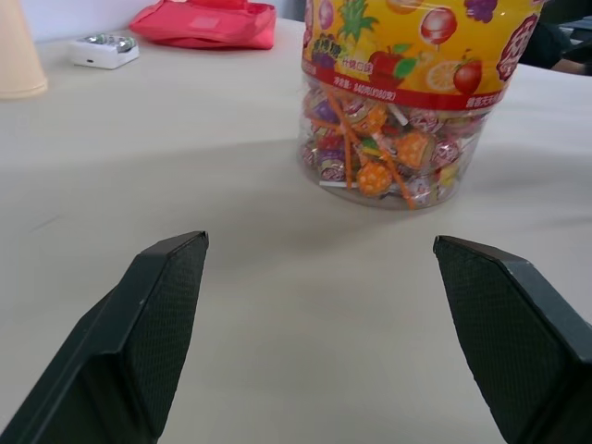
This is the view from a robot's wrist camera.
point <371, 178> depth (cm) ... 25.1
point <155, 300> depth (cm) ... 6.6
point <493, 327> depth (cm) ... 7.3
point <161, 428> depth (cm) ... 7.0
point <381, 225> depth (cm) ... 25.2
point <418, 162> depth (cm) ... 23.7
